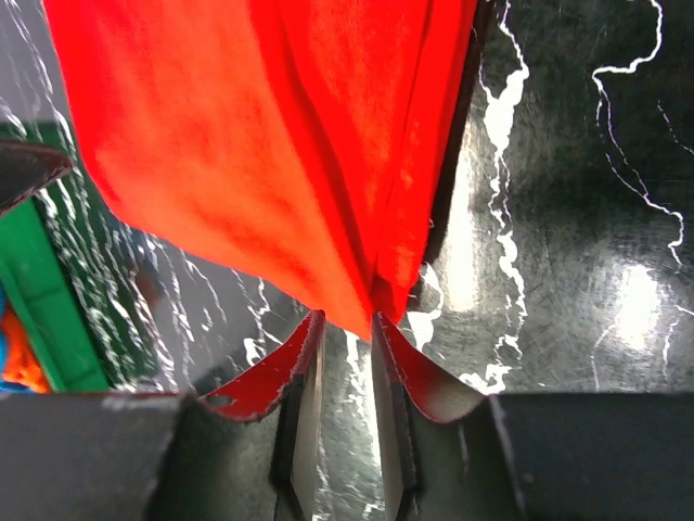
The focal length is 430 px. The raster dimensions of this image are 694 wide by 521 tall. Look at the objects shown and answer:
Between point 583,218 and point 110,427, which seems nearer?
point 110,427

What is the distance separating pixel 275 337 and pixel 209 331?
8.4 centimetres

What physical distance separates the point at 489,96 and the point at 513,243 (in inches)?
2.29

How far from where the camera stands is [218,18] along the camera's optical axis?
17.6 cm

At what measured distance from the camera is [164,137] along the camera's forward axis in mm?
227

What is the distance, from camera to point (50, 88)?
0.349m

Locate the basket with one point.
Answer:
(39, 293)

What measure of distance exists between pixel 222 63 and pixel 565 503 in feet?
0.659

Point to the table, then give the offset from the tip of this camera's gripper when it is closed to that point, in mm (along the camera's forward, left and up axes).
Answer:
(575, 163), offset (-1, -80, 55)

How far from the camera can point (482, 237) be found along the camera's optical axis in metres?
0.179

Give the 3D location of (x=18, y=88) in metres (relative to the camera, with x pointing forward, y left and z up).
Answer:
(0.383, 0.303, 0.161)

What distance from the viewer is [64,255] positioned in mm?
488

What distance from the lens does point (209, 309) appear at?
1.112 feet

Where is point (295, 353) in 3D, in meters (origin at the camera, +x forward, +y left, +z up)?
(0.104, 0.014, -0.021)

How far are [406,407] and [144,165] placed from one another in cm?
22.6

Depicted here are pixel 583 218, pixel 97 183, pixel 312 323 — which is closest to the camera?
pixel 312 323

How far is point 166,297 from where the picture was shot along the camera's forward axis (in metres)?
0.376

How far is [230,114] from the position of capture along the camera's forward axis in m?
0.194

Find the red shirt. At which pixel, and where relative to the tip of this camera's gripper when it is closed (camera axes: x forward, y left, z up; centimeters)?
(271, 130), offset (2.7, 3.1, 7.5)
